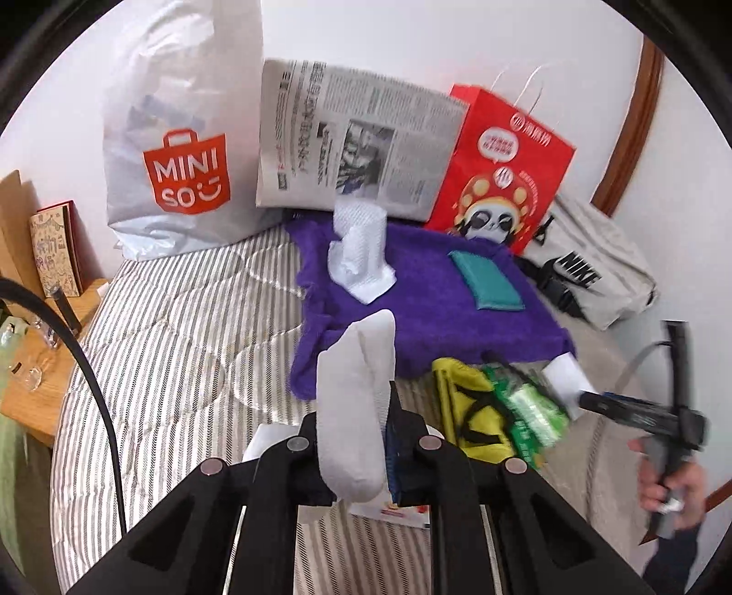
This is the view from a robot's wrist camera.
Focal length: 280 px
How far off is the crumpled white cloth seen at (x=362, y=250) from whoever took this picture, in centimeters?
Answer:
28.8 centimeters.
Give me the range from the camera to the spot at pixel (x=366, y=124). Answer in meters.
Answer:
0.291 meters.
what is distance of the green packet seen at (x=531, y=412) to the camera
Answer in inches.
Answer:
8.9 inches.
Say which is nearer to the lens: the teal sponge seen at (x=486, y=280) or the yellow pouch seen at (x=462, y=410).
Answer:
The yellow pouch.
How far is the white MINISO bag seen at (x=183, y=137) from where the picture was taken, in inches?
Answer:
6.9 inches.
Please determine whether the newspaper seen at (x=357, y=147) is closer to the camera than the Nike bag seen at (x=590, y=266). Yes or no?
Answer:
Yes.
